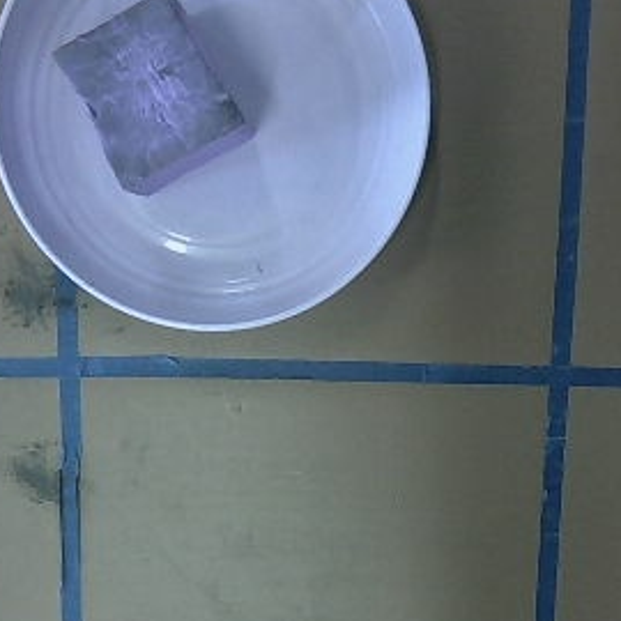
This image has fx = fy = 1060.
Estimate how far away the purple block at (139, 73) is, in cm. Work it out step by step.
True size: about 6.7 cm
Edge pixels: (109, 21), (192, 167)
Size in pixels = sqrt((192 - 109)^2 + (167 - 21)^2) = 168 px
Distance from the camera = focal length * true size / size in pixels = 1060 * 6.7 / 168 = 42.3 cm
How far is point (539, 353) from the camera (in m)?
0.523
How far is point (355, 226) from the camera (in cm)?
49.9
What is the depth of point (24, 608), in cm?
54.2
